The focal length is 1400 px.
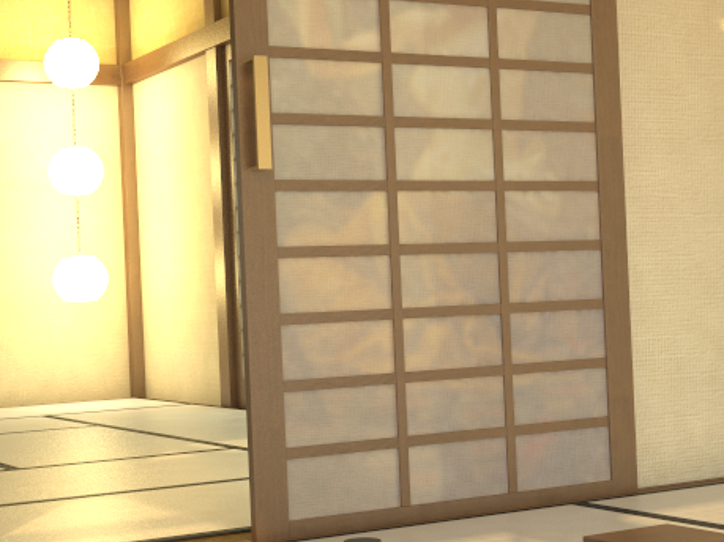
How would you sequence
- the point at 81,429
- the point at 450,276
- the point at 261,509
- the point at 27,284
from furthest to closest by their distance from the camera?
the point at 27,284 → the point at 81,429 → the point at 450,276 → the point at 261,509

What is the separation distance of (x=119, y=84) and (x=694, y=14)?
5.89m

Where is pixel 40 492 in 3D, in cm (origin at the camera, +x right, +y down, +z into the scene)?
(-113, 78, 486)

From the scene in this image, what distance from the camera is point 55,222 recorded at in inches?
380

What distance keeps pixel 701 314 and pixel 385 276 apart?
4.24 feet

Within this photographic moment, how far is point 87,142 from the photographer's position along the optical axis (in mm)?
9786

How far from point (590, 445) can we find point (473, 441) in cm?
43

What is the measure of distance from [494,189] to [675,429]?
109 cm

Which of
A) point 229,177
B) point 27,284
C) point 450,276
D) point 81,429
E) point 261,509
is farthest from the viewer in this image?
point 27,284

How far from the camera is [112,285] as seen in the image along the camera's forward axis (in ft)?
32.3

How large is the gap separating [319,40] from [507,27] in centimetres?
64

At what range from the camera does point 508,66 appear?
4.16 meters

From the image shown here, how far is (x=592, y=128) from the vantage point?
4.32 meters

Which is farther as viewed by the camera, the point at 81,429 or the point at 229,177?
the point at 229,177

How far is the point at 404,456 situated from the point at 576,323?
73 cm

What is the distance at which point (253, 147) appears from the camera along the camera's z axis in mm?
3714

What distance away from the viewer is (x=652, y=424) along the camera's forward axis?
14.9 ft

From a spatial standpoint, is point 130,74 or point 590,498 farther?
point 130,74

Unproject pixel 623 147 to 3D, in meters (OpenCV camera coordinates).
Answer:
(0.83, -0.39, 4.52)

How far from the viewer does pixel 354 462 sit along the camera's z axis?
385 cm

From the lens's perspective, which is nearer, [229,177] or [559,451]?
[559,451]

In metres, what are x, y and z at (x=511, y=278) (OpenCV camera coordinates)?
(0.44, 0.02, 4.15)

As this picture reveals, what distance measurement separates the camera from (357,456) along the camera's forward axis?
3.85 metres
